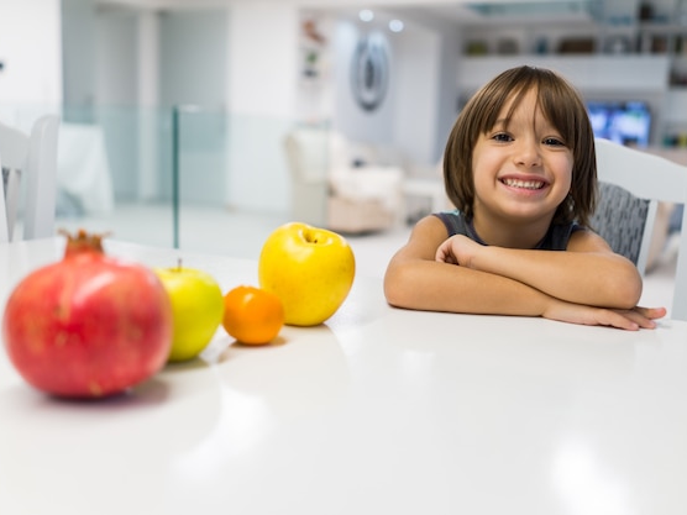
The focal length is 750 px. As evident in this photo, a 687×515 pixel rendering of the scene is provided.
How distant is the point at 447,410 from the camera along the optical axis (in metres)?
0.58

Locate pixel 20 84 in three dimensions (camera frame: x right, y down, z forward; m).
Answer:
(-2.75, -1.47, 6.40)

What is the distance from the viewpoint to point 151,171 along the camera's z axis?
4.06 metres

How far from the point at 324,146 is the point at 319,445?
16.0ft

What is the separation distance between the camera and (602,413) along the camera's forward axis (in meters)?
0.59

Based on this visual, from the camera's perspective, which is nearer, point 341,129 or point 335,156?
point 335,156

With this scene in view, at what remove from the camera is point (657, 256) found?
17.7 feet

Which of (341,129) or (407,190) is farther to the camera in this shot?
(341,129)

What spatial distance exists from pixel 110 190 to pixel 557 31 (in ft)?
25.2

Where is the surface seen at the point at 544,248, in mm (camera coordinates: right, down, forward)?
(343, -15, 1279)

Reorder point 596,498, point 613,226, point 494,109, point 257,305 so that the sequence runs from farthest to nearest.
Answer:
point 613,226 → point 494,109 → point 257,305 → point 596,498

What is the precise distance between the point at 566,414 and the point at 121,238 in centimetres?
403

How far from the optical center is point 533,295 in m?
0.94

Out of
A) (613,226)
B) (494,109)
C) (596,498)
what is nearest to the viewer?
(596,498)

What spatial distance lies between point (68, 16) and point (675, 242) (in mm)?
5783

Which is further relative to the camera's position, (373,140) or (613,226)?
(373,140)

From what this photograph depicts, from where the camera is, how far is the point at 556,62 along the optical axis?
32.7 feet

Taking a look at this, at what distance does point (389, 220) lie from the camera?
6.59m

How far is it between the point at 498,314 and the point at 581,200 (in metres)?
0.42

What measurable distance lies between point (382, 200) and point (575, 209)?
5.19 metres

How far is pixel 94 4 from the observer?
7.22m

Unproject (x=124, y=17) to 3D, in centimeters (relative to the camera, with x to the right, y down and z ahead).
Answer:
(-230, -251, 789)

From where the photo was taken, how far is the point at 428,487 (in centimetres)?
45
